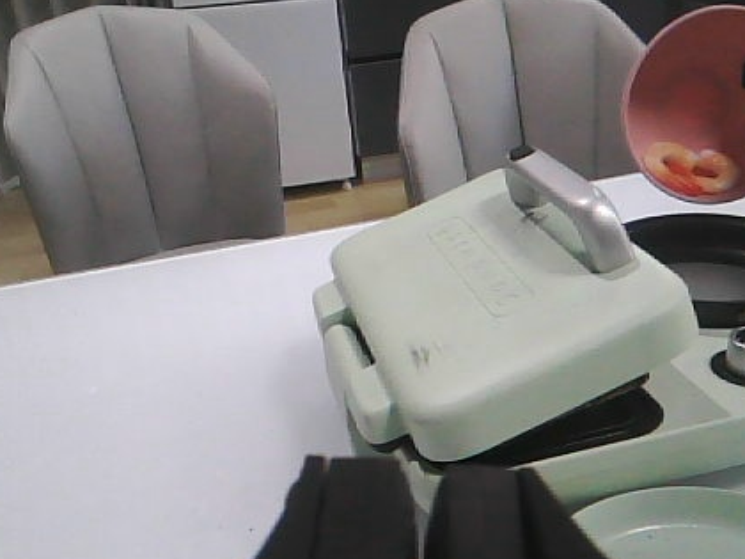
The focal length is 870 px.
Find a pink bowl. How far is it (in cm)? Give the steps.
Pixel: (690, 114)
Edges: (691, 201), (733, 5)
Apparent size = √((733 - 691)² + (201 - 5)²) = 200 px
Actual size ≈ 12.8 cm
Distance = focal length × actual size / apparent size = 870 × 12.8 / 200 = 55.7 cm
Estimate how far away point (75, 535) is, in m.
0.520
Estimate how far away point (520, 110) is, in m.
1.479
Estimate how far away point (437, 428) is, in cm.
43.2
